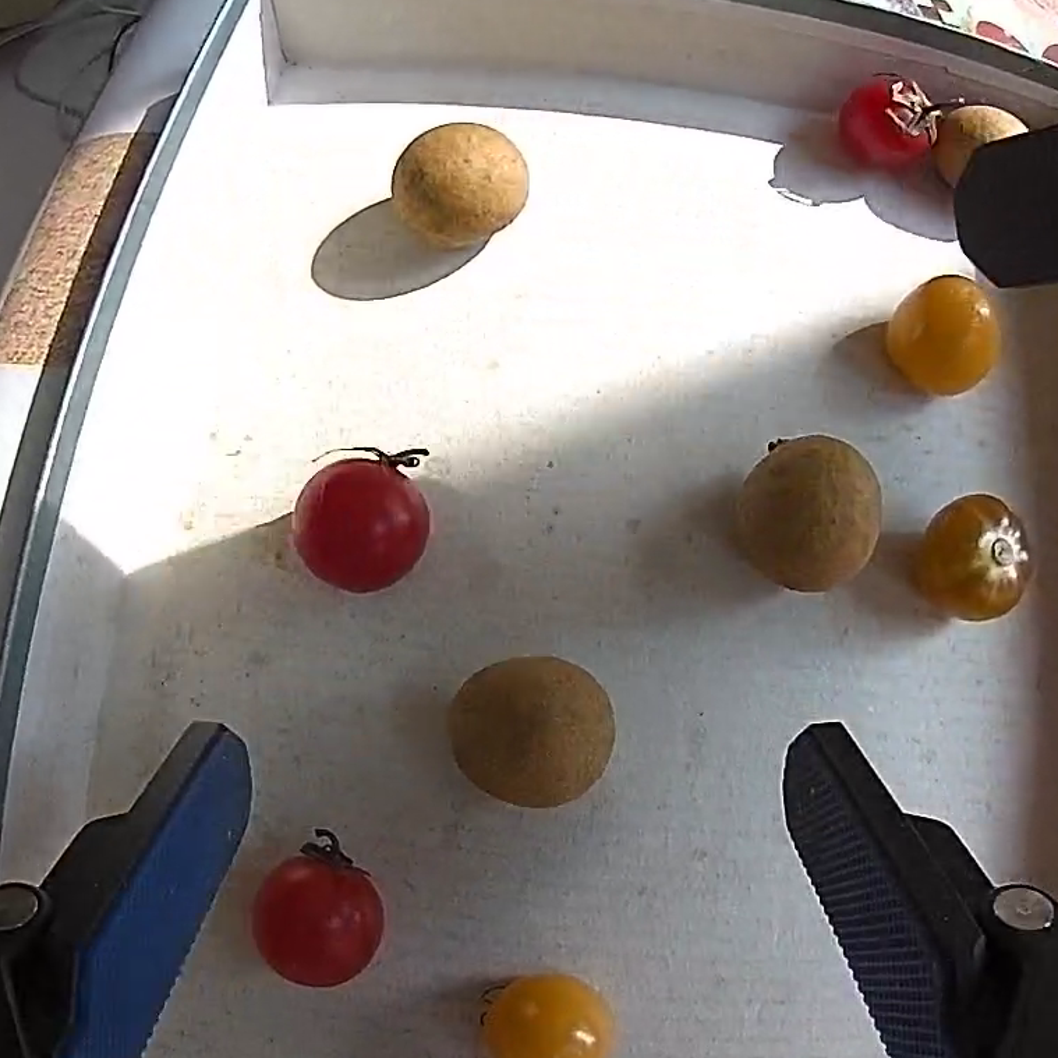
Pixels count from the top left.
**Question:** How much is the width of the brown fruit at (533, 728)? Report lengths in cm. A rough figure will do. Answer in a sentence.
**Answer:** From the image, the width of the brown fruit at (533, 728) is estimated at 3 centimeters.

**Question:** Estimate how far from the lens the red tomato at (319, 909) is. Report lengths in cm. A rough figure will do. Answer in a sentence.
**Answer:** From the viewpoint of this photo, the red tomato at (319, 909) is 12 centimeters away.

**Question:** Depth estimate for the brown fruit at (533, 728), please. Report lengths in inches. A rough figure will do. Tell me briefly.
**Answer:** The brown fruit at (533, 728) sits 5 inches from the camera.

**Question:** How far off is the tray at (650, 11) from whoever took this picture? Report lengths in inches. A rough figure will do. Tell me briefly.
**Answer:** The depth of the tray at (650, 11) is 7 inches.

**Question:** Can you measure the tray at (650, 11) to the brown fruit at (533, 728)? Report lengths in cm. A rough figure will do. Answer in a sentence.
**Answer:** A straight line from the tray at (650, 11) to the brown fruit at (533, 728) would be 15 centimeters long.

